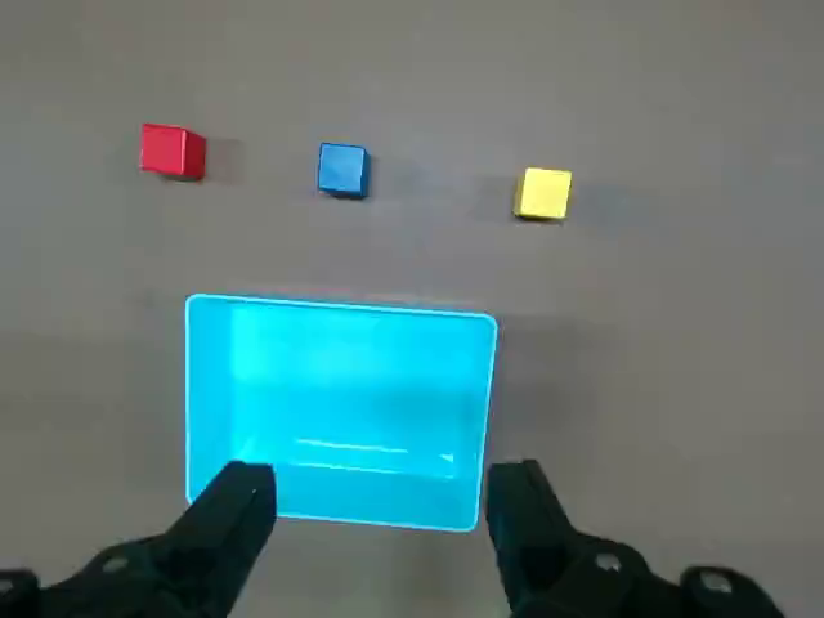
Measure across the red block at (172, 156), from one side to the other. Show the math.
Real size: about 5.2 cm
Opposite edges: (170, 174), (176, 126)
Apparent size = sqrt((176 - 170)^2 + (174 - 126)^2) = 48 px
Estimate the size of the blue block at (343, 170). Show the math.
Real size: about 5.4 cm
Opposite edges: (341, 195), (346, 144)
Apparent size = sqrt((346 - 341)^2 + (195 - 144)^2) = 51 px
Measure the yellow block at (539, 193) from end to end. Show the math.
Real size: about 5.3 cm
Opposite edges: (518, 191), (568, 196)
Apparent size = sqrt((568 - 518)^2 + (196 - 191)^2) = 50 px
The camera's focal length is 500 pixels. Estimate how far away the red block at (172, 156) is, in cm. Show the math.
Depth = focal length * real size / apparent size = 500 * 5.2 / 48 = 54.2 cm
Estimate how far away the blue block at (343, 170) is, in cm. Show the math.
Depth = focal length * real size / apparent size = 500 * 5.4 / 51 = 52.9 cm
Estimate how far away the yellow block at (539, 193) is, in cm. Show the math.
Depth = focal length * real size / apparent size = 500 * 5.3 / 50 = 53.0 cm
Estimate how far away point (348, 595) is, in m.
0.668
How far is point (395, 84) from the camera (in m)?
0.560
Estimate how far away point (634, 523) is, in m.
0.638
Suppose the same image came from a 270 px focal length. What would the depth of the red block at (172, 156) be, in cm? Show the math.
Depth = focal length * real size / apparent size = 270 * 5.2 / 48 = 29.2 cm
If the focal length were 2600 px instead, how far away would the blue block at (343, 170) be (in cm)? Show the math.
Depth = focal length * real size / apparent size = 2600 * 5.4 / 51 = 275.3 cm
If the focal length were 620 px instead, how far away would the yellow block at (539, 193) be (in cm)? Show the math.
Depth = focal length * real size / apparent size = 620 * 5.3 / 50 = 65.7 cm
